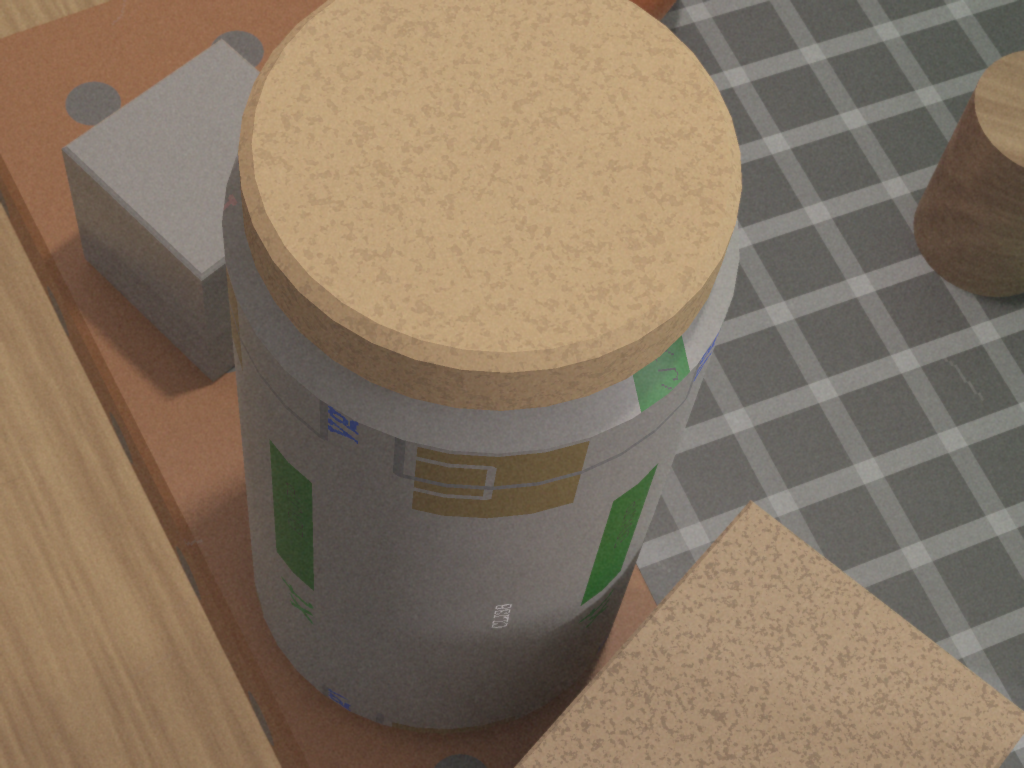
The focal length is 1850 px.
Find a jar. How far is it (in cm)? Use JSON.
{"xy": [468, 336], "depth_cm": 24.9}
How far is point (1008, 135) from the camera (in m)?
0.41
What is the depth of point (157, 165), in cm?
38.8
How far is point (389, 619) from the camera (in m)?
0.32
